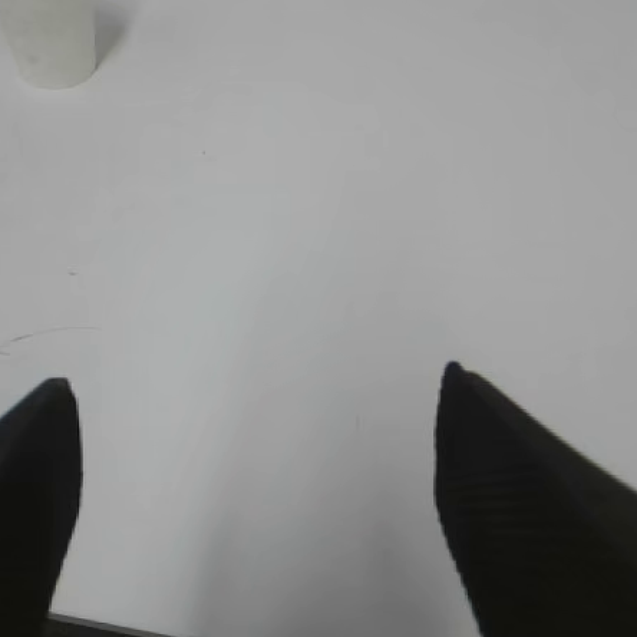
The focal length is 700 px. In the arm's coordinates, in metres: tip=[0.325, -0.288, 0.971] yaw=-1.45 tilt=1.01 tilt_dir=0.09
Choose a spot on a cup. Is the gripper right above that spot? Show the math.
Cup: at (40, 15)
Spot straight below the gripper: (227, 609)
Offset right in the image ≈ -0.119 m
Offset up in the image ≈ 0.325 m
Image right, in the arm's axes = (cos(yaw), sin(yaw)) = (cos(-1.45), sin(-1.45)) = (0.121, -0.993)
Image up, in the arm's axes = (-sin(yaw), cos(yaw)) = (0.993, 0.121)
Move = offset right × image right + offset up × image up = -0.119 × (0.121, -0.993) + 0.325 × (0.993, 0.121) = (0.308, 0.157) m
Goal = tip + move = (0.325, -0.288) + (0.308, 0.157) = (0.633, -0.131) m
Distance to move = √(0.308² + 0.157²) = 0.346 m
Lined up (within 0.02 m)? 0.346 ≥ 0.02, so no
